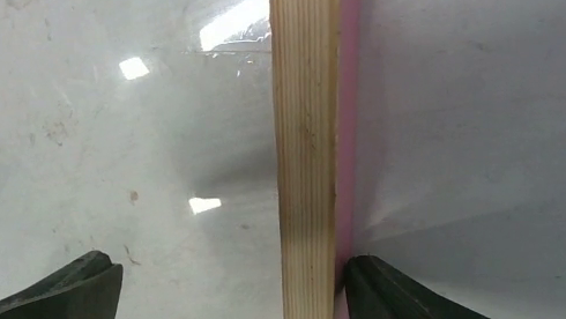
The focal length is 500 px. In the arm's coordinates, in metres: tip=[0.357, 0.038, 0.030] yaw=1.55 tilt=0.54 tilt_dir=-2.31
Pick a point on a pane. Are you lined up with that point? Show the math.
Pane: at (42, 97)
Spot straight below the gripper: (255, 228)
Gap right in the image ≈ -0.081 m
Gap up in the image ≈ 0.033 m
Image right, in the arm's axes = (cos(yaw), sin(yaw)) = (cos(1.55), sin(1.55)) = (0.021, 1.000)
Image up, in the arm's axes = (-sin(yaw), cos(yaw)) = (-1.000, 0.021)
Move = gap right × image right + gap up × image up = -0.081 × (0.021, 1.000) + 0.033 × (-1.000, 0.021) = (-0.035, -0.080) m
New position = tip + move = (0.357, 0.038) + (-0.035, -0.080) = (0.322, -0.042) m
Length of the move = √((-0.035)² + (-0.080)²) = 0.087 m
Lined up (within 0.02 m)? 0.087 ≥ 0.02, so no
